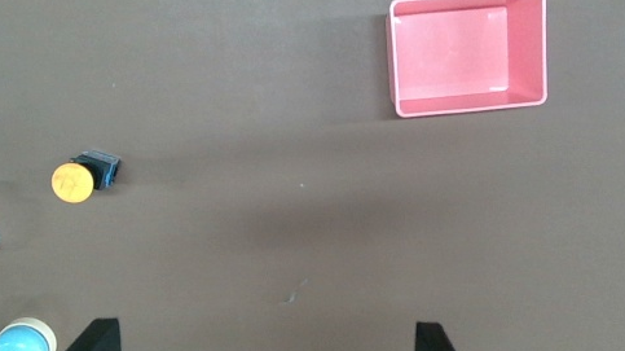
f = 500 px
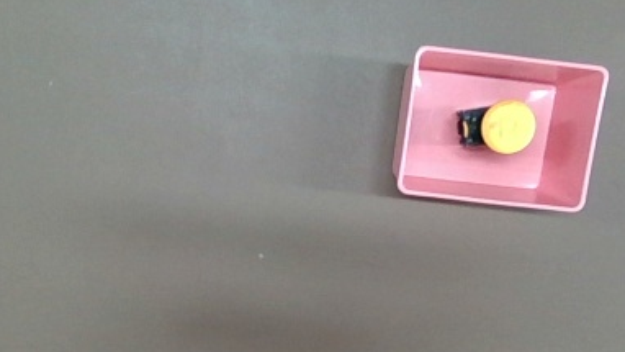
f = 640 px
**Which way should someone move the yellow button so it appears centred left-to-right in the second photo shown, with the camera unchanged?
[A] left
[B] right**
[A] left

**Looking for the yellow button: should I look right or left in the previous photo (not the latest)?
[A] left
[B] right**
[A] left

